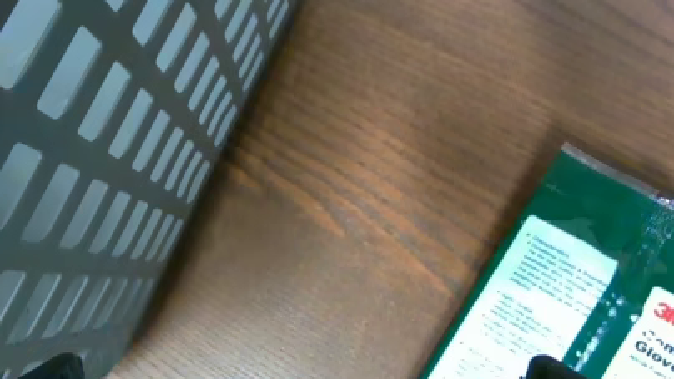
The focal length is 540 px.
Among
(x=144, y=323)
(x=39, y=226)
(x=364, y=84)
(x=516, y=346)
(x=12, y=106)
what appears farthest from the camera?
(x=364, y=84)

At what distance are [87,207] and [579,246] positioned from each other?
0.807ft

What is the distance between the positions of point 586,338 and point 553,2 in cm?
21.9

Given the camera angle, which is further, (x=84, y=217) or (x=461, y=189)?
(x=461, y=189)

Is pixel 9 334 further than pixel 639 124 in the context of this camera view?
No

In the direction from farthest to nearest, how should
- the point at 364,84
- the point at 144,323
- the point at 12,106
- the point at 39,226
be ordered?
the point at 364,84 → the point at 144,323 → the point at 39,226 → the point at 12,106

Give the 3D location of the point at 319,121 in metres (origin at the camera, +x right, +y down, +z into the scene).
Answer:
(-0.013, -0.046, 0.364)

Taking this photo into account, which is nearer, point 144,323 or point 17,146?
point 17,146

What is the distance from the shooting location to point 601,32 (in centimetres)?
36.6

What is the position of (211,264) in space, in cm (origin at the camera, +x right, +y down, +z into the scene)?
(-8.2, 4.9, 34.7)

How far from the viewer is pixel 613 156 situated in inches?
13.68

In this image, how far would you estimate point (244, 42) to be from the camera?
0.29 meters

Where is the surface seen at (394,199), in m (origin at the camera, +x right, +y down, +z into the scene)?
(0.036, 0.006, 0.349)

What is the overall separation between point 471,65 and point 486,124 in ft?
0.14

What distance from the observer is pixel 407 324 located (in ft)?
1.09

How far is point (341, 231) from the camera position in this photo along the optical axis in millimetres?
347

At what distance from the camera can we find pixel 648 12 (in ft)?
1.21

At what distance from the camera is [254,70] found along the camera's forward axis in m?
0.33

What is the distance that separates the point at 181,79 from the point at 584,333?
23.7 cm

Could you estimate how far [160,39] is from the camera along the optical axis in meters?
0.19

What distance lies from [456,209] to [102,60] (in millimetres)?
239

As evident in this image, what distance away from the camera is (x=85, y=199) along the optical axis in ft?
0.65

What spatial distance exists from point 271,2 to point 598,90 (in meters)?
0.21
